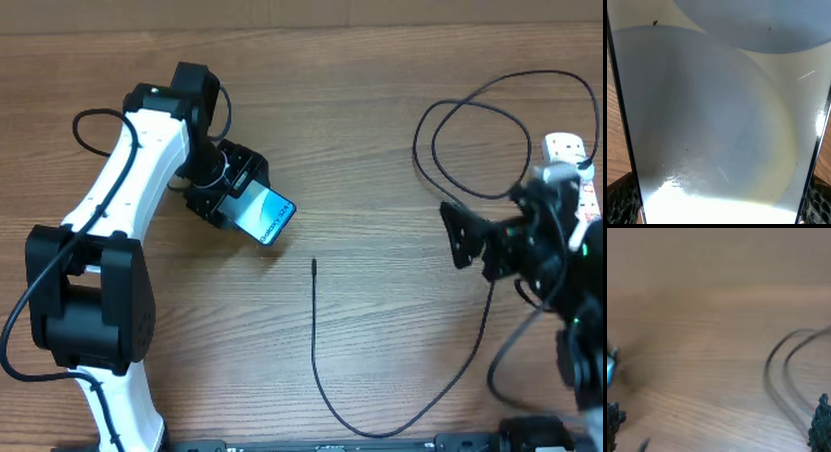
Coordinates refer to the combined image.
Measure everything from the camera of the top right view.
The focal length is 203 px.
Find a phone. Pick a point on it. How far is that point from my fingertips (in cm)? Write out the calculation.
Where the fingertips would meet: pixel (723, 183), depth ~ 9.5 cm
Phone: pixel (724, 105), depth ~ 7.2 cm
Forward = object depth - fingertip depth = 7.2 - 9.5 = -2.3 cm
Right of the fingertips ~ 0.1 cm
Down from the fingertips ~ -3.6 cm
Total distance = sqrt(forward**2 + right**2 + down**2) = sqrt((-2.3)**2 + 0.1**2 + (-3.6)**2) = 4.3 cm
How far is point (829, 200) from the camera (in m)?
0.072
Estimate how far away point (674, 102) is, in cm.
7.2
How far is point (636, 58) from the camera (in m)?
0.067
